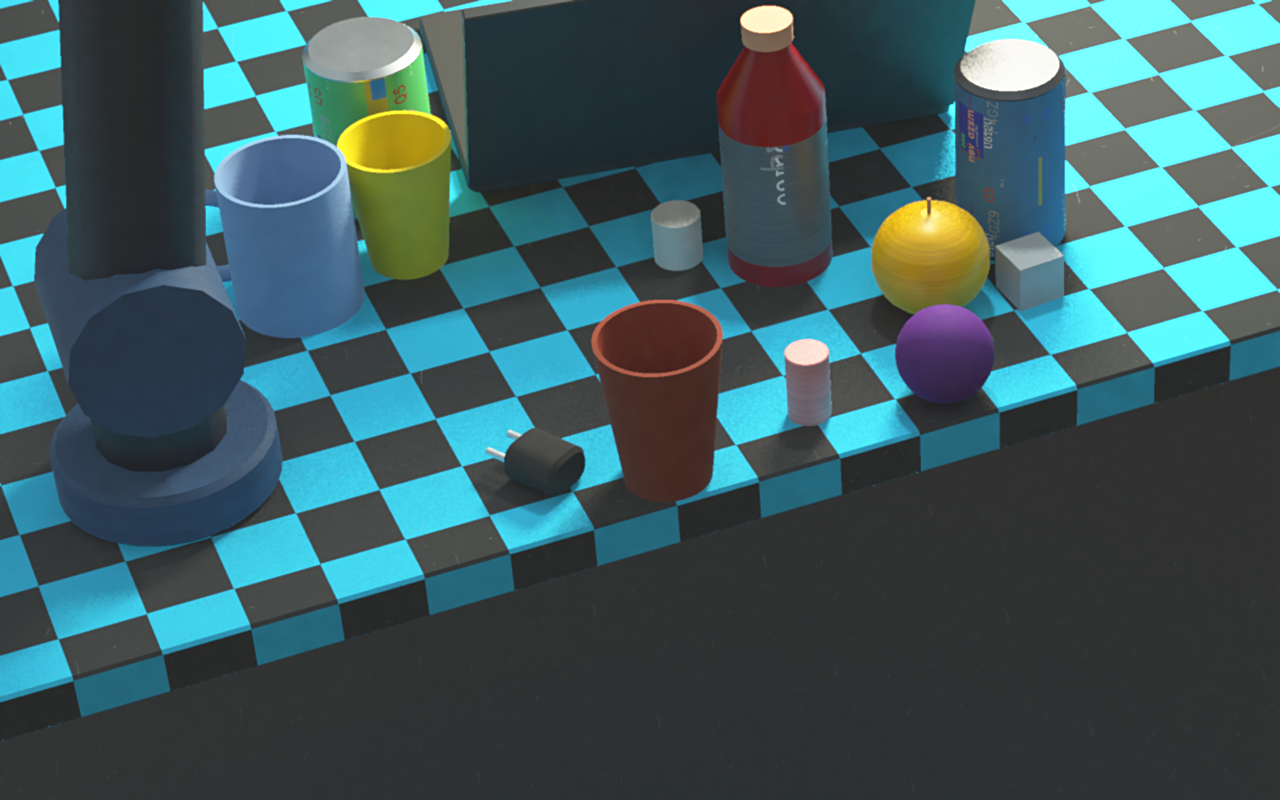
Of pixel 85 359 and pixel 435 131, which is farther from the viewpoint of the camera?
pixel 435 131

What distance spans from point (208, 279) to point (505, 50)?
0.908 ft

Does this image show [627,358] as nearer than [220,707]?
Yes

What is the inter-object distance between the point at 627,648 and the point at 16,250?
3.482 feet

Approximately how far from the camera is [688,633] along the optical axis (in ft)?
10.28

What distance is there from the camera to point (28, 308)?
2.13 m

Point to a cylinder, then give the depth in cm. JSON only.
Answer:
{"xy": [677, 235], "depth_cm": 209.9}

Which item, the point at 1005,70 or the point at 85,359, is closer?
the point at 85,359

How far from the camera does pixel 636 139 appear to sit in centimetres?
218.4

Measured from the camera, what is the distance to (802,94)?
2028mm

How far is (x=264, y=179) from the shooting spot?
6.906 ft

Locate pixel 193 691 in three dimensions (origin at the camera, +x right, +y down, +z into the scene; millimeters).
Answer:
(-402, 263, 3118)

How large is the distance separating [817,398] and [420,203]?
0.947ft

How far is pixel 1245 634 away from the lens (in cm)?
307.8

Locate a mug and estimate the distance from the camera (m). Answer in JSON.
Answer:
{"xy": [289, 235], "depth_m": 2.043}

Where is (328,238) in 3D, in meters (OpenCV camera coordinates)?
(-0.185, -0.096, 2.057)

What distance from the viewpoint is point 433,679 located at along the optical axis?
10.195 ft

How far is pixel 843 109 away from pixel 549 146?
0.19 metres

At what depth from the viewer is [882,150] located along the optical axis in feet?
7.24
